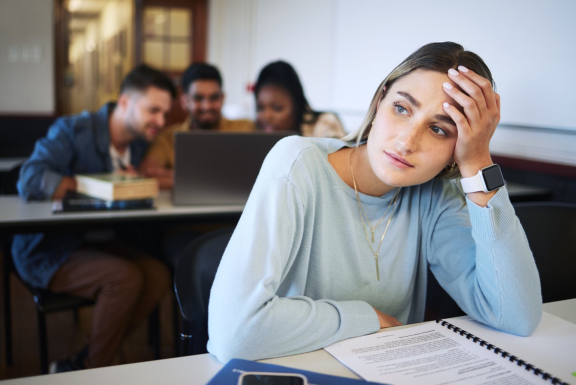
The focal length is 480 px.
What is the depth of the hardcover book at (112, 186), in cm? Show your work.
Endpoints: (76, 188), (158, 184)
Real size ~ 32.3 cm
Size in the image = sqrt((158 - 76)**2 + (188 - 184)**2) = 82 px
Distance from the camera = focal length * real size / size in the image = 480 * 32.3 / 82 = 189.1 cm
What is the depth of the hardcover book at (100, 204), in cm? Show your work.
Endpoints: (54, 202), (153, 199)
Real size ~ 37.0 cm
Size in the image = sqrt((153 - 54)**2 + (202 - 199)**2) = 99 px
Distance from the camera = focal length * real size / size in the image = 480 * 37.0 / 99 = 179.4 cm
